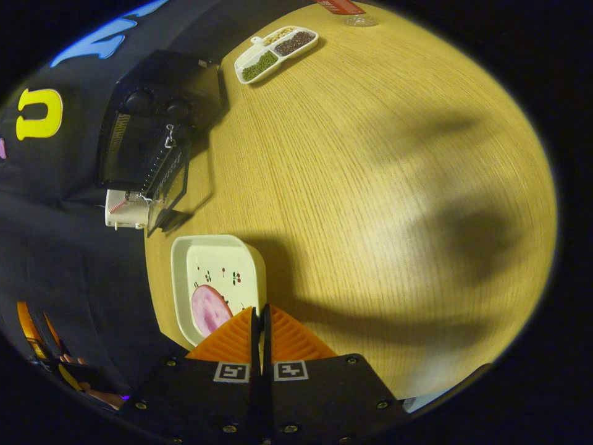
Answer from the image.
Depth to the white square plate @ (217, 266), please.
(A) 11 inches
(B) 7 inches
B
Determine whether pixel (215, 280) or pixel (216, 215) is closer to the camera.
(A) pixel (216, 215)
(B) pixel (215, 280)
B
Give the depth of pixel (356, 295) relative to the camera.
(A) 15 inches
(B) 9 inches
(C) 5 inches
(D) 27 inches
C
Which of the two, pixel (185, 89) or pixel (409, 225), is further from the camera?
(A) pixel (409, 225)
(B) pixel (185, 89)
B
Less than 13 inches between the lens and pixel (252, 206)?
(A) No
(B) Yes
B
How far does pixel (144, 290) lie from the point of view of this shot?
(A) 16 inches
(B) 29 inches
B
